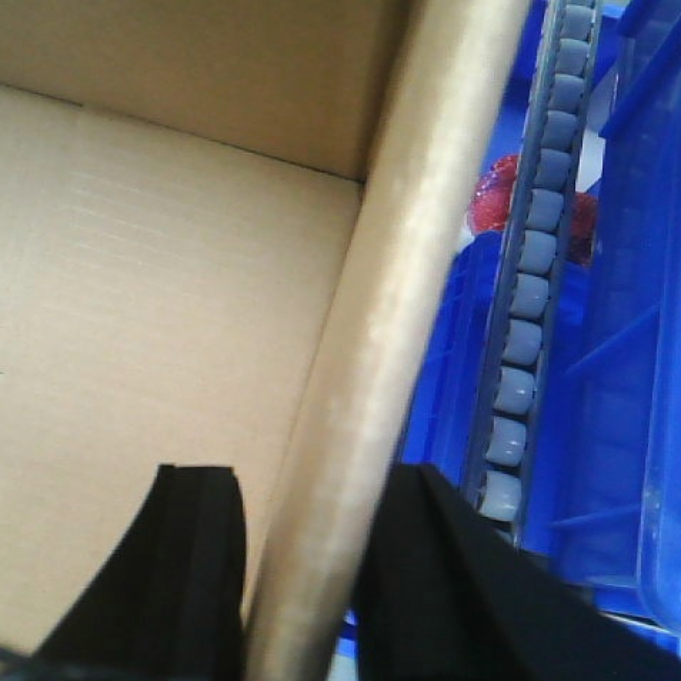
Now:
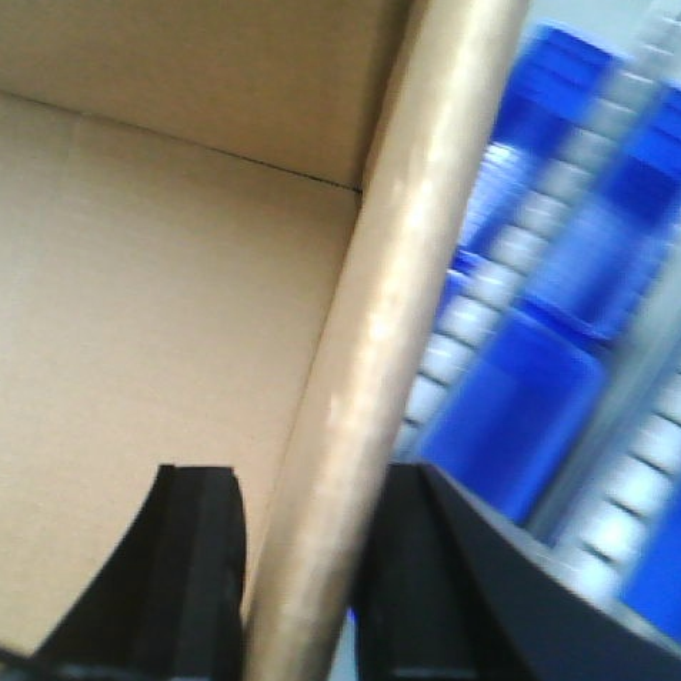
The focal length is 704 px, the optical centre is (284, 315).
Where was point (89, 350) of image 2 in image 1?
[92, 347]
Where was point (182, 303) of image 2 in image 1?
[184, 299]
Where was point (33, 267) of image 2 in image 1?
[35, 264]
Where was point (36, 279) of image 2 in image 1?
[38, 276]
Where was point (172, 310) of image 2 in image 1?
[174, 306]
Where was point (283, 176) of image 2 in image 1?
[285, 171]
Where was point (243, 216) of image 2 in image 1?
[245, 212]
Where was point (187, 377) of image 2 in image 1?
[190, 374]
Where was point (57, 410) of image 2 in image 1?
[61, 407]
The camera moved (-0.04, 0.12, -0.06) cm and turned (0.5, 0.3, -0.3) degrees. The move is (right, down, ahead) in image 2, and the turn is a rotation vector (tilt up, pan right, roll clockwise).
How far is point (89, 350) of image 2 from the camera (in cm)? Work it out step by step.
Same point in image 1: (92, 347)
Lens distortion: small
Without the rotation = (92, 347) rotated by (-0.5, -0.3, 0.3) degrees = (88, 352)
Parallax in y = 352 - 350 = 2 px, too small to triangulate
Estimated depth ≈ 30.6 cm
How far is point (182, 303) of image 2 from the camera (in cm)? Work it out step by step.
Same point in image 1: (184, 299)
Lens distortion: small
Without the rotation = (184, 299) rotated by (-0.5, -0.3, 0.3) degrees = (180, 305)
Parallax in x = 180 - 182 = -2 px, too small to triangulate
Estimated depth ≈ 31.5 cm
